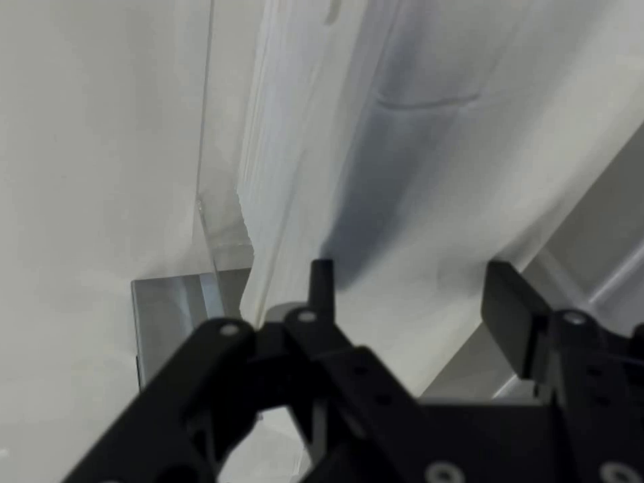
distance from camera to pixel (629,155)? Approximately 196 mm.
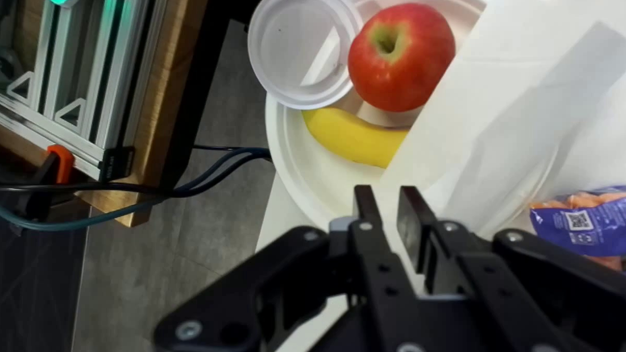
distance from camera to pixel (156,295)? Approximately 1725 mm.
